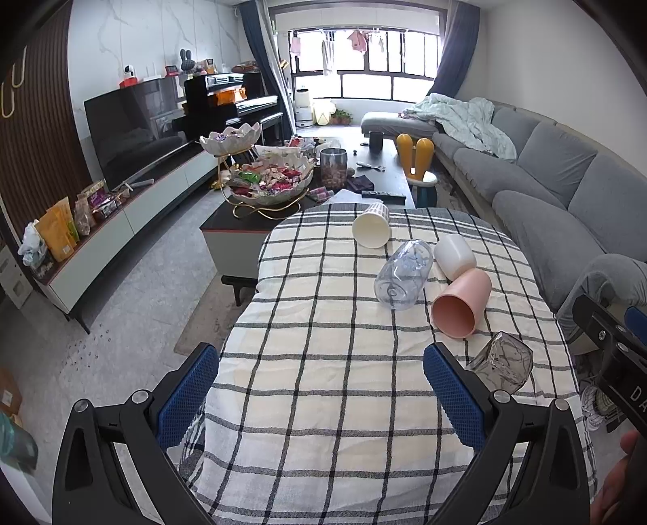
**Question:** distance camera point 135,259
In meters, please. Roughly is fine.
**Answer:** 1.3

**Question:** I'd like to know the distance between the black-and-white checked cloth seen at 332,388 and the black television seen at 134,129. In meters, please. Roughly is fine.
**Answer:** 2.2

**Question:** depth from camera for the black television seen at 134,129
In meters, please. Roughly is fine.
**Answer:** 1.3

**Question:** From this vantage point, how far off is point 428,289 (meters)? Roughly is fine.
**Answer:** 0.4

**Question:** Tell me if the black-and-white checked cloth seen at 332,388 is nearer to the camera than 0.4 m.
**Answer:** Yes

